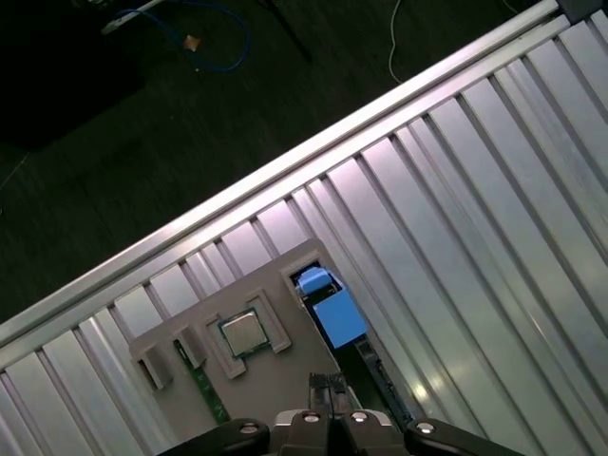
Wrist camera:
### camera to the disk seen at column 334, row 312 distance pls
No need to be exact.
0.20 metres.

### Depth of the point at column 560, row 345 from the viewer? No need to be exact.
0.36 metres.

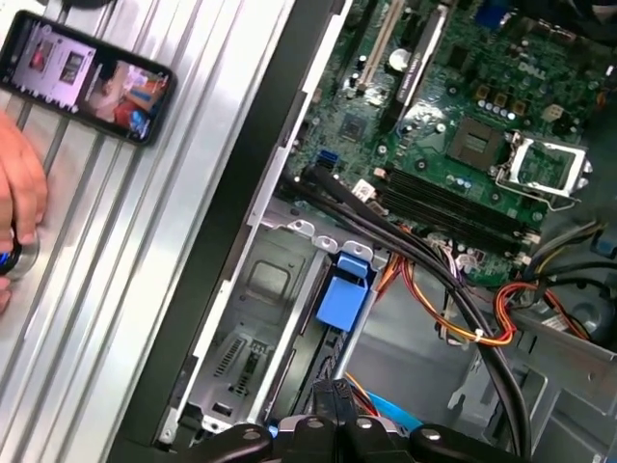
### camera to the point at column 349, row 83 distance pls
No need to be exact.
0.35 metres.

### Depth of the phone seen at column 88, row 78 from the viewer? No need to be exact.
0.35 metres.

